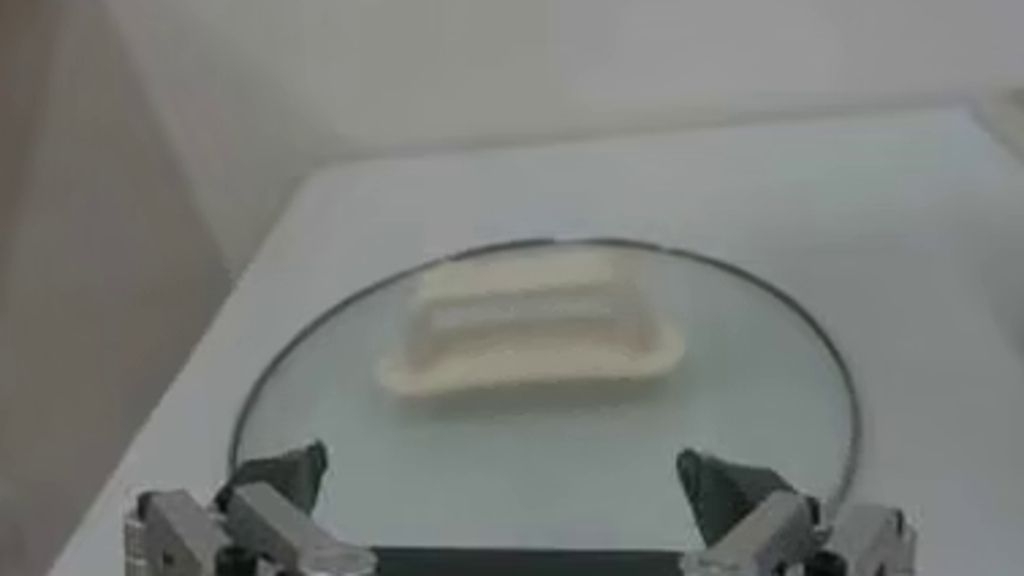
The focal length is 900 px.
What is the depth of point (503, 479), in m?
0.36
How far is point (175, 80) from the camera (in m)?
0.69
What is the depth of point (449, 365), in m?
0.39
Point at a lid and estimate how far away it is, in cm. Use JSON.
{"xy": [525, 463], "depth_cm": 36.4}
